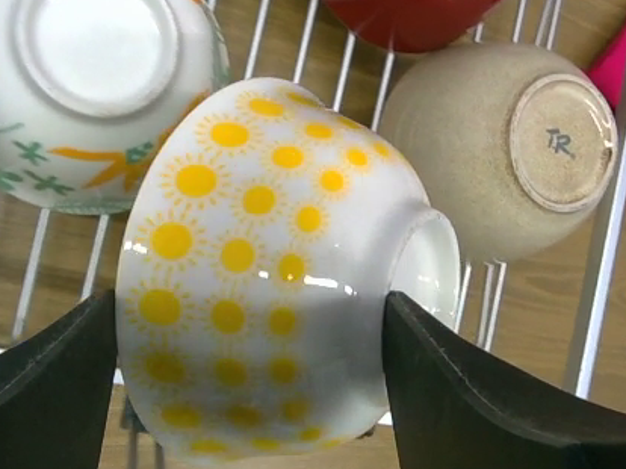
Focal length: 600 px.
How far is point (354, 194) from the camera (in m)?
0.144
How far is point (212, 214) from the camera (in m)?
0.137
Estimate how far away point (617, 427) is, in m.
0.067
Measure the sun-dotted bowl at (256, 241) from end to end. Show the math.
Actual size ≈ 10.0 cm
Endpoints: (287, 80), (287, 451)
Size in pixels = 451 - 80 = 371 px
